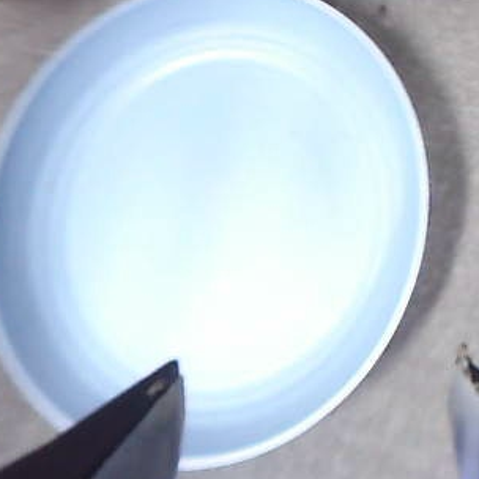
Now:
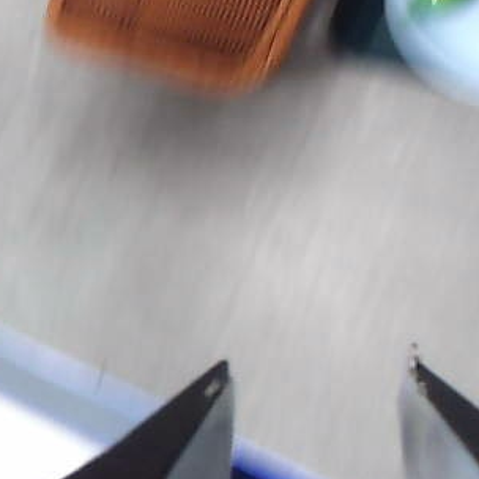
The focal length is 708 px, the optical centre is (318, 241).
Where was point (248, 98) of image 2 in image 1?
out of view
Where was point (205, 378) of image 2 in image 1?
on the gripper
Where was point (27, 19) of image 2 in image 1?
out of view
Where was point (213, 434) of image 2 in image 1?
on the gripper
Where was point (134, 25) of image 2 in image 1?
out of view
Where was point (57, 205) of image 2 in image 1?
out of view
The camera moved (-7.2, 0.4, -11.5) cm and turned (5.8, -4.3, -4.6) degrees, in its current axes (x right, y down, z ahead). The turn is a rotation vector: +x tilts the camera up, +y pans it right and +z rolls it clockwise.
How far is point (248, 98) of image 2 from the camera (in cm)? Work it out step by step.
Match in image 1: out of view, so can't triangulate
Depth by eye ~ 50.3 cm
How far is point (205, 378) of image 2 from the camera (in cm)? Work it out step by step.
Match in image 1: it moves with the camera, so can't triangulate
Depth by eye ~ 11.8 cm
